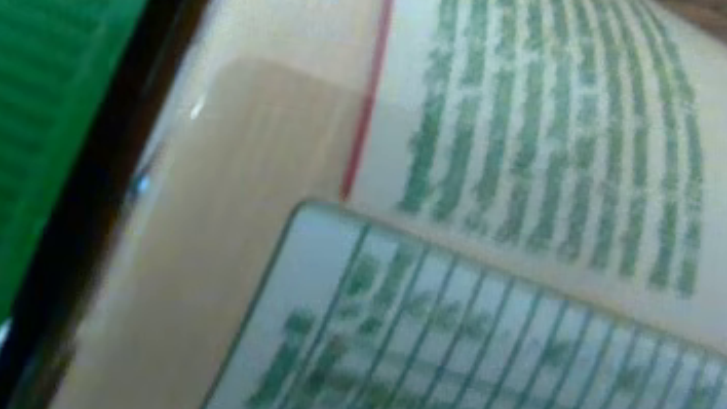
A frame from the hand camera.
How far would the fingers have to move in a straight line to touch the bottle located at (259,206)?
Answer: 55 mm.
